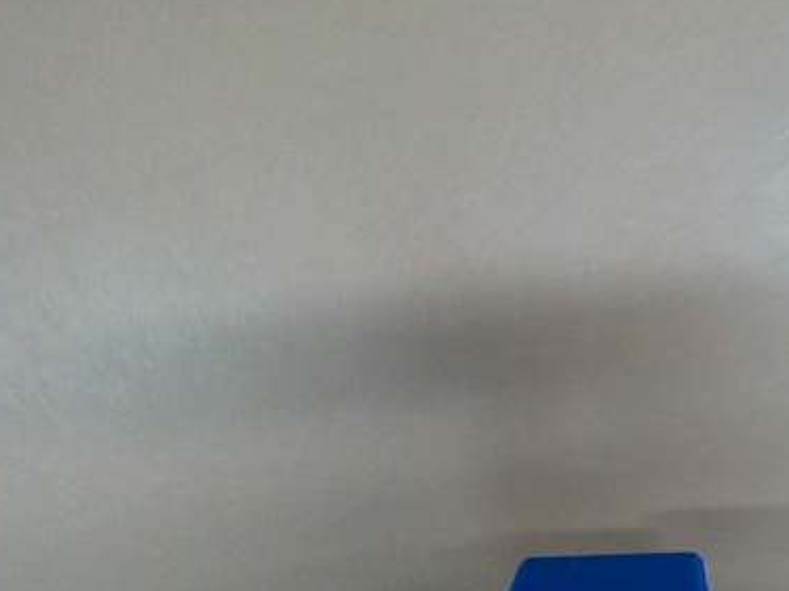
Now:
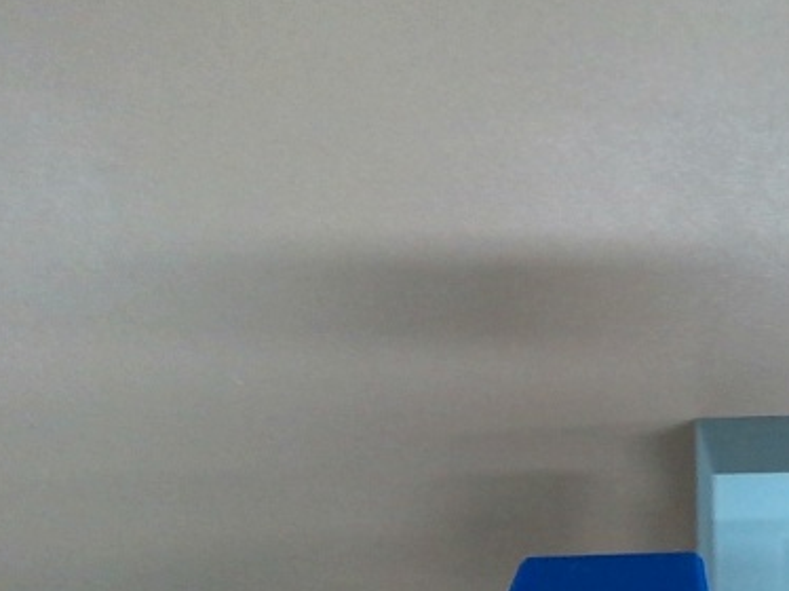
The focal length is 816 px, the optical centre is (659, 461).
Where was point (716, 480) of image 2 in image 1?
out of view
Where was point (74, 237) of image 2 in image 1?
[766, 316]
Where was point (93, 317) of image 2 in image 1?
[786, 416]
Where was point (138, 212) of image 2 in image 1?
out of view
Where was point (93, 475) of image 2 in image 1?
out of view
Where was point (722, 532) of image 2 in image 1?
out of view
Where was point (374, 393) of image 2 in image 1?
out of view
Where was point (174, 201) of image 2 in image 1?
out of view
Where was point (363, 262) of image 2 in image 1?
out of view
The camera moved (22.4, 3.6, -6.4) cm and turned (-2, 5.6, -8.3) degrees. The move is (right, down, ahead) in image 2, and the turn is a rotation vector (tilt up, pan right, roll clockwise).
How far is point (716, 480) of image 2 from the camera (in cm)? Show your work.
In image 1: out of view, so can't triangulate
Estimated depth ~ 23.4 cm
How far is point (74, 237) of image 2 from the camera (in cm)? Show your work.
In image 1: (766, 316)
Lens distortion: small
Corrected for the turn = (766, 316) rotated by (2, -5.6, 8.3) degrees = (708, 299)
Disparity in x = 708 - 74 = 634 px
Pixels from centre = 708 - 659 = 49 px
Depth = (focal length * move right - pixels from centre * move ahead) / disparity = (816 * 22.4 - 49 * (-6.4)) / 634 = (18278.4 - (-313.6)) / 634 = 18592 / 634 = 29.3 cm
